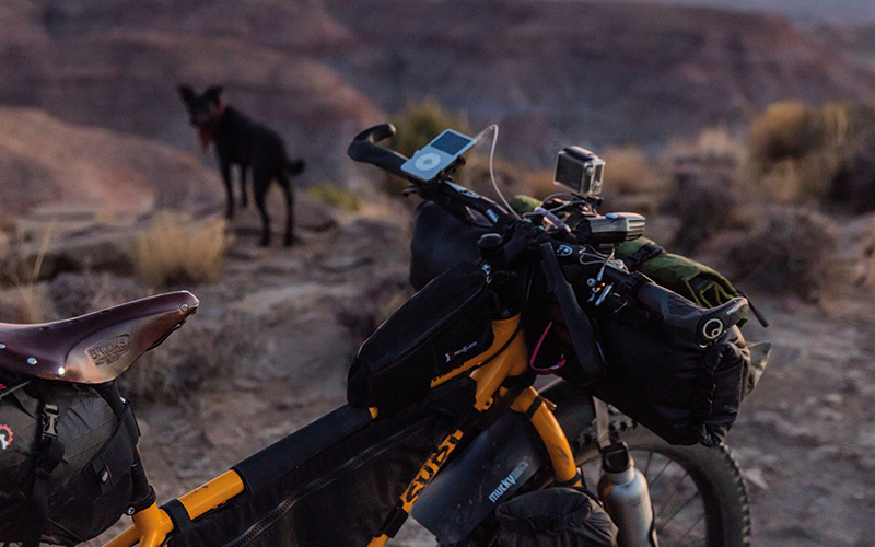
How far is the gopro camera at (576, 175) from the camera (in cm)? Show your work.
Edges: (579, 146), (579, 196)
Physical span ≈ 12.3 cm
Apparent span = 196 − 146 = 50 px
Focal length ≈ 730 px
Depth = focal length × physical span ÷ apparent span = 730 × 12.3 ÷ 50 = 179.6 cm
